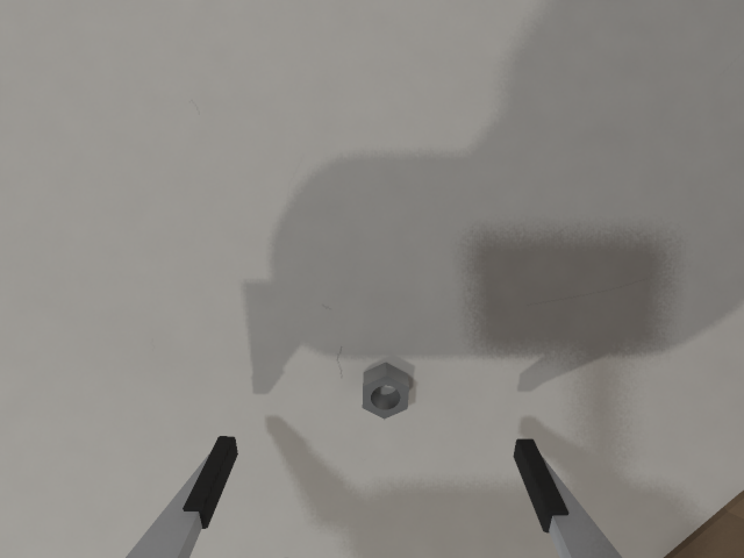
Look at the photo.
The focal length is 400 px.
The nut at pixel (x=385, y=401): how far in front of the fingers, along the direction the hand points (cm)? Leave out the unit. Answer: 1.8
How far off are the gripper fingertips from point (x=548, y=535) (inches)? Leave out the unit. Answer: 4.3
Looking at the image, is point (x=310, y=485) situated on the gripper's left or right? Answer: left
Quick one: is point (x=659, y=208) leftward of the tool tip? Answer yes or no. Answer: no
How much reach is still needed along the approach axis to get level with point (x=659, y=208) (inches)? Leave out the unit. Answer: 1.0
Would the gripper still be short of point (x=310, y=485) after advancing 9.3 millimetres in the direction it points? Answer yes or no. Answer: yes
